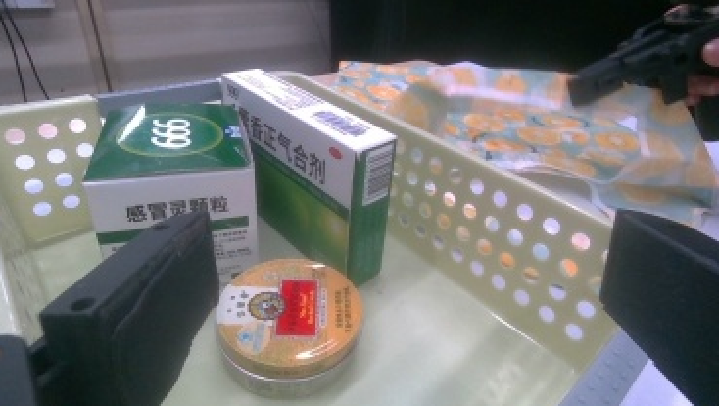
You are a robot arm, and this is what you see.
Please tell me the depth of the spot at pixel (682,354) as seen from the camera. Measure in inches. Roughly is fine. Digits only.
3
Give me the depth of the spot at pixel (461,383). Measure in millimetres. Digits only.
207
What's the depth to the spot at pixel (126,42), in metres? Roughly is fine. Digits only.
1.38
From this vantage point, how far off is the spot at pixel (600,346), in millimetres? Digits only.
203
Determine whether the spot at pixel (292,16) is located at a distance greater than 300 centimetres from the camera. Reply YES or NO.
NO
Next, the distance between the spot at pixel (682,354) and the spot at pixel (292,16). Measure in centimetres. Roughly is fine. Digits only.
185
